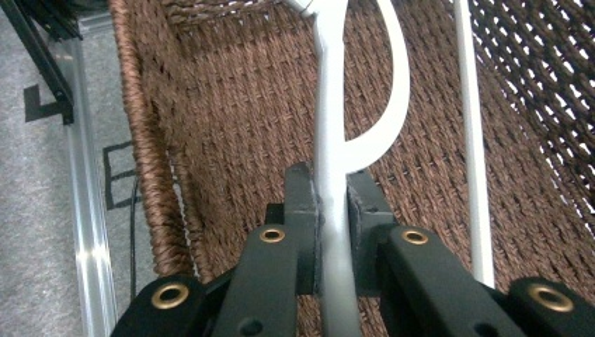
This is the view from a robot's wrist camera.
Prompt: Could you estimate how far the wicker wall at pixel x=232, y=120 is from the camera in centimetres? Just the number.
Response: 25

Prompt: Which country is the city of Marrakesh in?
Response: Morocco

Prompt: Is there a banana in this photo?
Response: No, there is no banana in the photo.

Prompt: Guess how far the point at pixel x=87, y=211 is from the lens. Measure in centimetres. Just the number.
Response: 82

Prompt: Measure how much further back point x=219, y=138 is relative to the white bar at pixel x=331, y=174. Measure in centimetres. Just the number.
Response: 15

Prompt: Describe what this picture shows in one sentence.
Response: A dark gripper is around a white bar with a curved white piece beside it, above a brown woven basket.

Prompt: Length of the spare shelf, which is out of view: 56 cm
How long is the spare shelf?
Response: The spare shelf is 56 cm long.

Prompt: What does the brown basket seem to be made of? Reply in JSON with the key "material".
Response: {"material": "woven wicker"}

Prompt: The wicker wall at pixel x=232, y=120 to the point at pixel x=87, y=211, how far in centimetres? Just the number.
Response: 79

